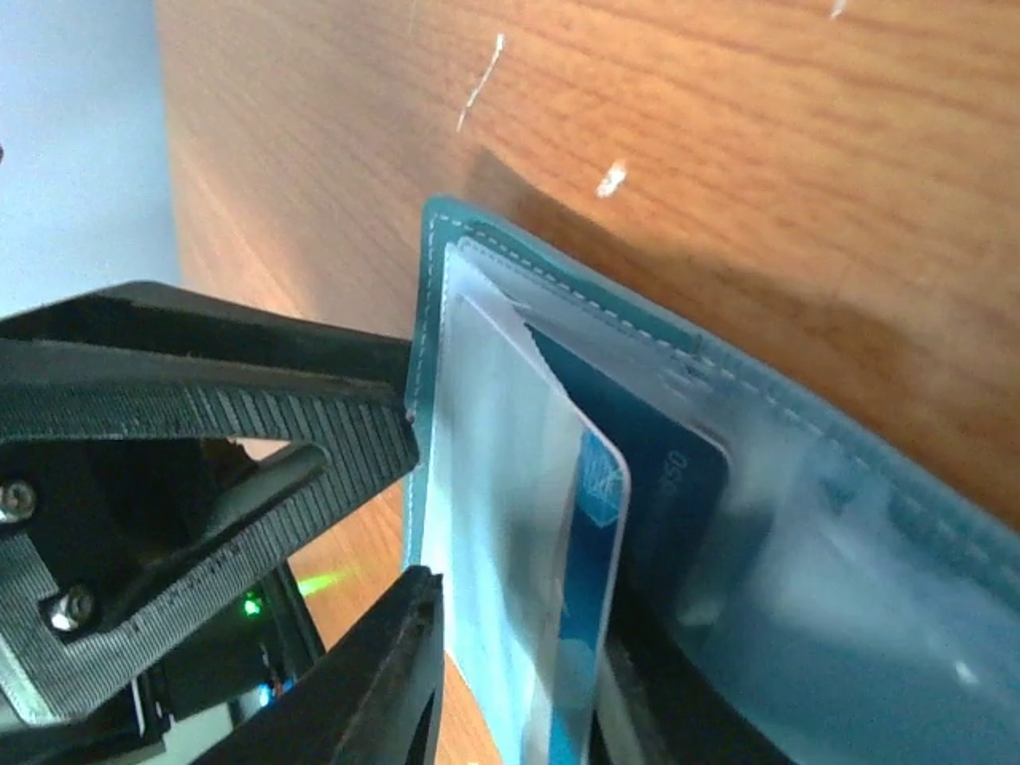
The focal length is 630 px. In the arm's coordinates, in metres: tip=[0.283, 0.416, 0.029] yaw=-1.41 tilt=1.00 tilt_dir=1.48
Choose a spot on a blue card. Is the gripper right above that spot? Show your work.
Blue card: pixel (593, 541)
Going straight down, the gripper lands at: (519, 591)
Offset right in the picture: about 0.019 m
Offset up in the picture: about 0.018 m
Picture right, in the arm's axes = (cos(yaw), sin(yaw)) = (cos(-1.41), sin(-1.41)) = (0.160, -0.987)
Picture up, in the arm's axes = (-sin(yaw), cos(yaw)) = (0.987, 0.160)
Move = offset right * picture right + offset up * picture up = 0.019 * (0.160, -0.987) + 0.018 * (0.987, 0.160) = (0.021, -0.016) m
Goal = tip + move = (0.283, 0.416) + (0.021, -0.016) = (0.304, 0.400) m
Distance to move = sqrt(0.021^2 + (-0.016)^2) = 0.026 m
Lined up (within 0.02 m)? 0.026 >= 0.02, so no
